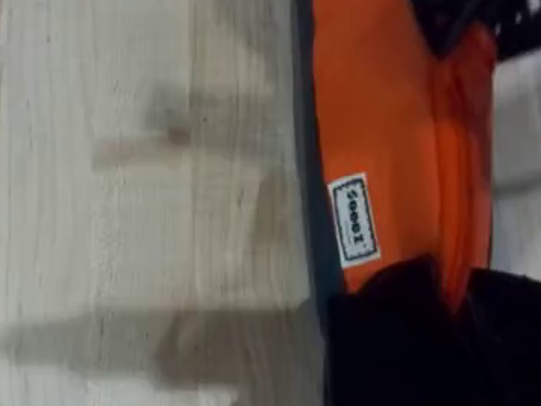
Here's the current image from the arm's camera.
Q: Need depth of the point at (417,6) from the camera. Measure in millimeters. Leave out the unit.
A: 190
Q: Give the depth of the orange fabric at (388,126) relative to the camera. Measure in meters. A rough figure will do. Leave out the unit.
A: 0.20
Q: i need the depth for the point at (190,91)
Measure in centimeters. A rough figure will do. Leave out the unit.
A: 29
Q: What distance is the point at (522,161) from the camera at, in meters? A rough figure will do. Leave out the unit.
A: 0.29
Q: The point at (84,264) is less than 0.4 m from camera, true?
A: Yes
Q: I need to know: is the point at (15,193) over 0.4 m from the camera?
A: No
